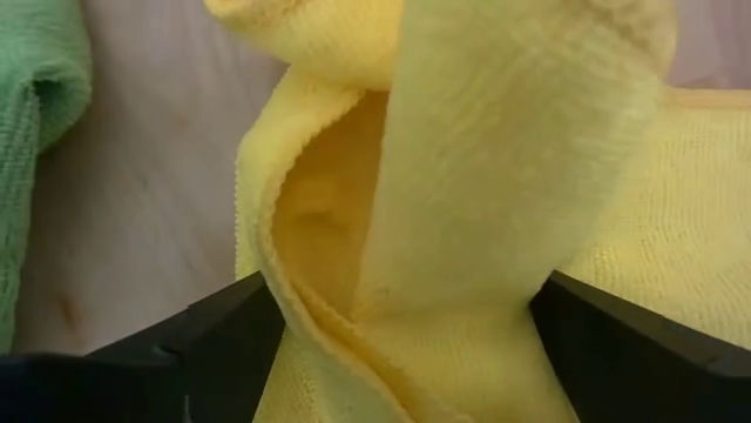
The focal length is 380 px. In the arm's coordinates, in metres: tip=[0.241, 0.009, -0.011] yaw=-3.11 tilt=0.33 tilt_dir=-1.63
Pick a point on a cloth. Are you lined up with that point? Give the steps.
Cloth: pixel (45, 62)
Spot straight below the gripper: (414, 278)
Error right in the picture ≈ -0.085 m
Error up in the picture ≈ 0.053 m
Picture right, in the arm's axes = (cos(yaw), sin(yaw)) = (cos(-3.11), sin(-3.11)) = (-1.000, -0.032)
Picture up, in the arm's axes = (-sin(yaw), cos(yaw)) = (0.032, -1.000)
Move = error right * picture right + error up * picture up = -0.085 * (-1.000, -0.032) + 0.053 * (0.032, -1.000) = (0.087, -0.050) m
Goal = tip + move = (0.241, 0.009) + (0.087, -0.050) = (0.328, -0.041) m
Length of the move = sqrt(0.087^2 + (-0.050)^2) = 0.100 m
Lined up (within 0.02 m)? 0.100 >= 0.02, so no
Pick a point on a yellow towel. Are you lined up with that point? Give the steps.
Yellow towel: pixel (478, 153)
Spot straight below the gripper: (414, 278)
Error right in the picture ≈ 0.007 m
Error up in the picture ≈ 0.031 m
Picture right, in the arm's axes = (cos(yaw), sin(yaw)) = (cos(-3.11), sin(-3.11)) = (-1.000, -0.032)
Picture up, in the arm's axes = (-sin(yaw), cos(yaw)) = (0.032, -1.000)
Move = error right * picture right + error up * picture up = 0.007 * (-1.000, -0.032) + 0.031 * (0.032, -1.000) = (-0.006, -0.031) m
Goal = tip + move = (0.241, 0.009) + (-0.006, -0.031) = (0.235, -0.022) m
Length of the move = sqrt((-0.006)^2 + (-0.031)^2) = 0.032 m
Lined up (within 0.02 m)? 0.032 >= 0.02, so no
